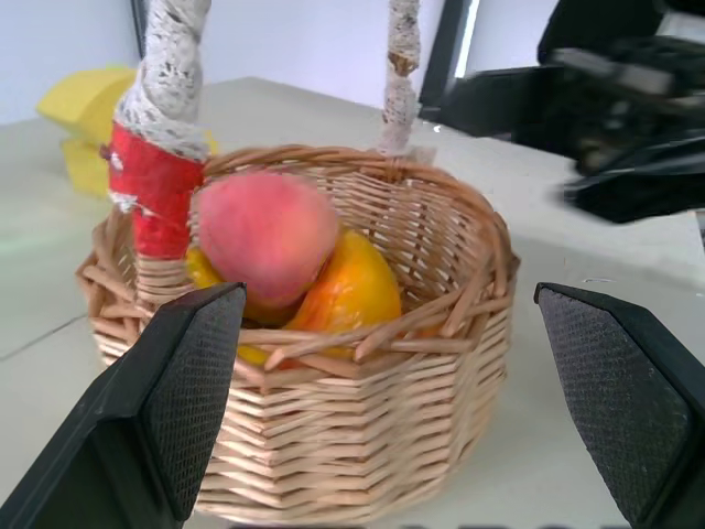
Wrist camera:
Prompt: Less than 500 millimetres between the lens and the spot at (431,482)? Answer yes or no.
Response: yes

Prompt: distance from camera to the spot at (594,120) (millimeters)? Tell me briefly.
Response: Roughly 179 millimetres.

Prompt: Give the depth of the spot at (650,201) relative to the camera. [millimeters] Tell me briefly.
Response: Somewhere near 132 millimetres.

